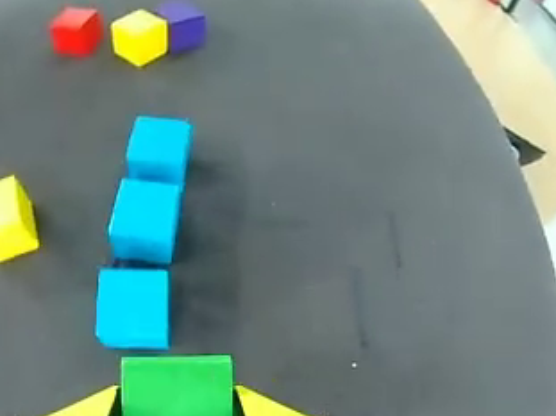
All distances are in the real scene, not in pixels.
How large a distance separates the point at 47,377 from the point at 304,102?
0.244 metres

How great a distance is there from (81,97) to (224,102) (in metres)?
0.102

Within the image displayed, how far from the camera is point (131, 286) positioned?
147 mm

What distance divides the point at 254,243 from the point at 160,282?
0.218 feet

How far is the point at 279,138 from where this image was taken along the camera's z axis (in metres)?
0.249

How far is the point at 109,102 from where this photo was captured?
23.5cm

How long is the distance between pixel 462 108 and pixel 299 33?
0.563 feet

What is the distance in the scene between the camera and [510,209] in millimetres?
282

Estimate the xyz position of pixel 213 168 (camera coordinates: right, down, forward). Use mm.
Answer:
(-38, -24, 224)

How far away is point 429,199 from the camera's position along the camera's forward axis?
25.8cm

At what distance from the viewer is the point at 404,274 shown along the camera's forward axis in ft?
0.722

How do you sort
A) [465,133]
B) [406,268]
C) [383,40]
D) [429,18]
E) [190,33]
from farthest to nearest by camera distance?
[429,18] → [383,40] → [465,133] → [190,33] → [406,268]

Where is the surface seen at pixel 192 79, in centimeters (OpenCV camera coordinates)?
(-5.9, -9.6, 26.3)

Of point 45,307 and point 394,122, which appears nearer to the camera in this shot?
point 45,307

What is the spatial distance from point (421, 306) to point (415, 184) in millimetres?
89

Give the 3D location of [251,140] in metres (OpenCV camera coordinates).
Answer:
(-0.016, -0.044, 0.243)

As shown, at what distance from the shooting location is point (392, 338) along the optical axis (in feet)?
0.645

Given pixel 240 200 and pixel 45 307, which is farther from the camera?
pixel 240 200

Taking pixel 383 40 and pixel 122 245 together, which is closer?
pixel 122 245

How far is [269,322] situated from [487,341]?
0.498 feet

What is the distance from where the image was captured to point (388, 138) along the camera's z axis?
278 mm

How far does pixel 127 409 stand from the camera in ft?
0.268

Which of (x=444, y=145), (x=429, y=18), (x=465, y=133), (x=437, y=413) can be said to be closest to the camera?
(x=437, y=413)
